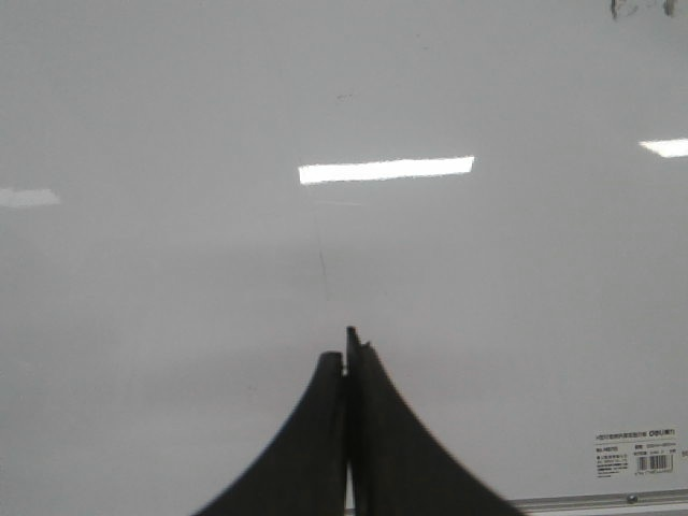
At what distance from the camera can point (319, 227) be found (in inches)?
12.23

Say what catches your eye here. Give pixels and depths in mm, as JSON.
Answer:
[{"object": "small printed label", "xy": [636, 452], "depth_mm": 327}, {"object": "whiteboard", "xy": [162, 130], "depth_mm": 309}, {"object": "faint thin grey stroke", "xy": [320, 255], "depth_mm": 312}]

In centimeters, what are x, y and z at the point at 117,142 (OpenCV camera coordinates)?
(-13.0, -6.0, 31.1)

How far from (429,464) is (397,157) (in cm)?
25.0

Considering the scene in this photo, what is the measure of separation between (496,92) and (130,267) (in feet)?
0.774

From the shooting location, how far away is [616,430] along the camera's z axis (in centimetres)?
32.4

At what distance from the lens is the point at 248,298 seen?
0.314 meters

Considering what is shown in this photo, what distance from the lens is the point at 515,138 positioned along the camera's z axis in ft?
1.005

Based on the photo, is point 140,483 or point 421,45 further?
point 140,483

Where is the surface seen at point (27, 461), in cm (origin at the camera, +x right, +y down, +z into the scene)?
(-19.2, 13.2, 32.7)

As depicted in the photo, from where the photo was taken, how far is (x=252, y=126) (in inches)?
12.13

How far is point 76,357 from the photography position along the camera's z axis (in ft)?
1.048

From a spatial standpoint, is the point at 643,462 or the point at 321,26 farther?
the point at 643,462

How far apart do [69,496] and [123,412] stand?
0.066m

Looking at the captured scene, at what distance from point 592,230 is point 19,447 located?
0.367 meters

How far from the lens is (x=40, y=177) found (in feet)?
1.028

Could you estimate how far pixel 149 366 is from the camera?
319mm
